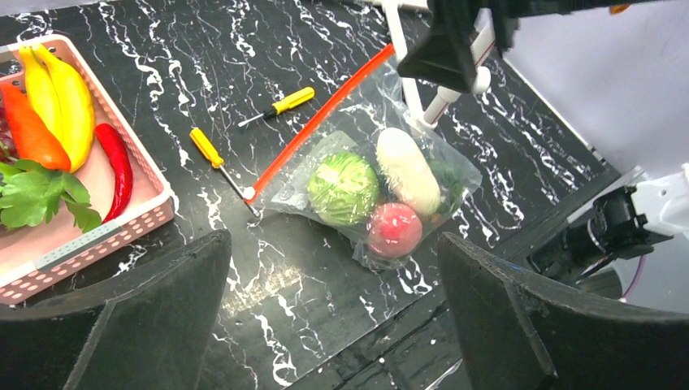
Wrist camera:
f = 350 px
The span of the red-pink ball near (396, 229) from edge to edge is 70 mm.
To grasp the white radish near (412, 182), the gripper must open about 57 mm.
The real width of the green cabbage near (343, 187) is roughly 93 mm.
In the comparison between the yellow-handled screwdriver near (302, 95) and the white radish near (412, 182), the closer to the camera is the white radish.
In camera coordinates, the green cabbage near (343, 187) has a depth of 447 mm.
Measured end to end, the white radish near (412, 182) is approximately 131 mm.
